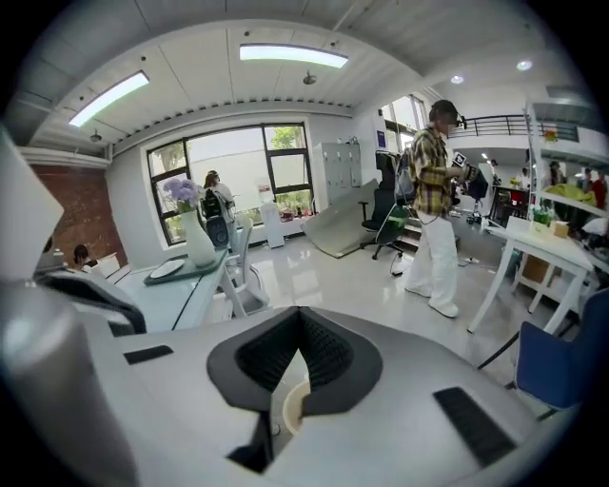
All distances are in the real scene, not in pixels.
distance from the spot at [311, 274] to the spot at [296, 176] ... 2.4 meters
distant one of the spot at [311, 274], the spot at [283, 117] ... The spot at [283, 117]
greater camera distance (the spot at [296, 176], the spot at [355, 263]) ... The spot at [296, 176]
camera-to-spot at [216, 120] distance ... 2.0 meters
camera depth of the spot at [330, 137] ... 2.8 meters
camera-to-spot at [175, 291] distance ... 0.3 meters
